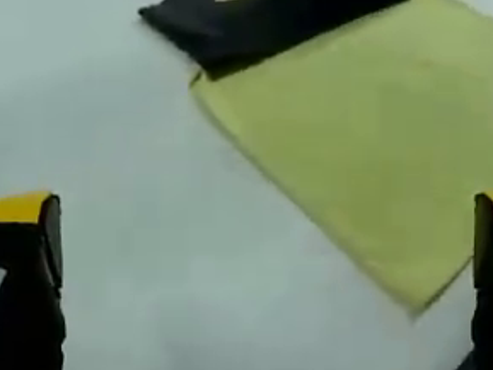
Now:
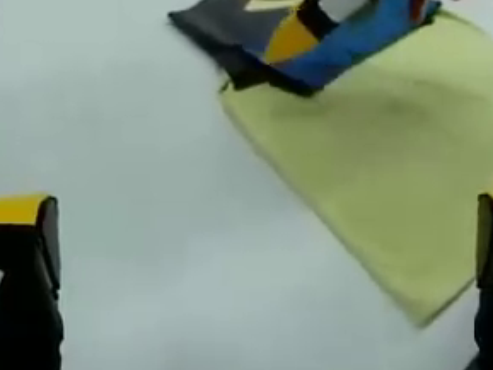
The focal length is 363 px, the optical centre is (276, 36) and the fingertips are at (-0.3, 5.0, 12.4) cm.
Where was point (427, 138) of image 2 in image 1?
[408, 119]
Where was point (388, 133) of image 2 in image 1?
[367, 116]
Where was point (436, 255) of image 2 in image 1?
[426, 242]
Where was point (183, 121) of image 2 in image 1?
[158, 118]
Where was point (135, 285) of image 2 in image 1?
[124, 288]
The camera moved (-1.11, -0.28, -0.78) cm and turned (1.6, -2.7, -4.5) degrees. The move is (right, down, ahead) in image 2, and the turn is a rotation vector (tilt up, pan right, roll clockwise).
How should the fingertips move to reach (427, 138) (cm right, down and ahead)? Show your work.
In image 1: (408, 119)
Lens distortion: too large to triangulate
Depth ~ 27.0 cm
Right of the camera ~ 12.3 cm
Down from the camera ~ 8.4 cm
Offset = (right, down, depth) - fingertips = (12.3, 8.4, 27.0) - (-0.3, 5.0, 12.4) = (12.6, 3.4, 14.6) cm
Between the fingers? no
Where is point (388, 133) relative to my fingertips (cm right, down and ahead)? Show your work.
In image 1: (367, 116)
Lens distortion: small
Without the rotation = (367, 116) rotated by (-1.6, 2.7, 4.5) degrees = (379, 136)
Shift in x = 379 - 388 = -9 px, too small to triangulate
Depth ~ 27.5 cm
Right of the camera ~ 8.9 cm
Down from the camera ~ 7.8 cm
Offset = (right, down, depth) - fingertips = (8.9, 7.8, 27.5) - (-0.3, 5.0, 12.4) = (9.2, 2.8, 15.1) cm
Between the fingers? no
